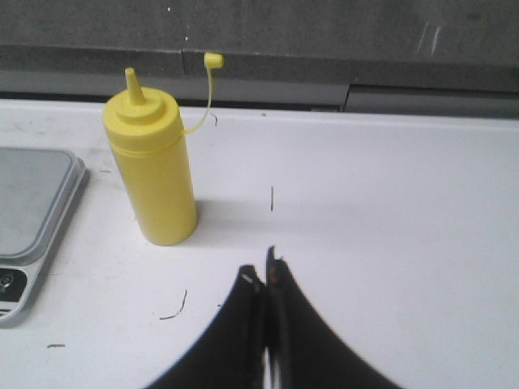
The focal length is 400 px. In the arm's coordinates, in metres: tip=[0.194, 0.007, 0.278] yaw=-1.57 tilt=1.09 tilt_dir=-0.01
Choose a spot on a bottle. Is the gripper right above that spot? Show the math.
Bottle: at (155, 166)
Spot straight below the gripper: below the image
Error right in the image ≈ -0.088 m
Error up in the image ≈ 0.180 m
Image right, in the arm's axes = (cos(yaw), sin(yaw)) = (cos(-1.57), sin(-1.57)) = (0.001, -1.000)
Image up, in the arm's axes = (-sin(yaw), cos(yaw)) = (1.000, 0.001)
Move = error right * image right + error up * image up = -0.088 * (0.001, -1.000) + 0.180 * (1.000, 0.001) = (0.180, 0.088) m
Target = tip + move = (0.194, 0.007) + (0.180, 0.088) = (0.374, 0.095) m
Length of the move = sqrt(0.180^2 + 0.088^2) = 0.200 m
Lined up (within 0.02 m)? 0.200 >= 0.02, so no
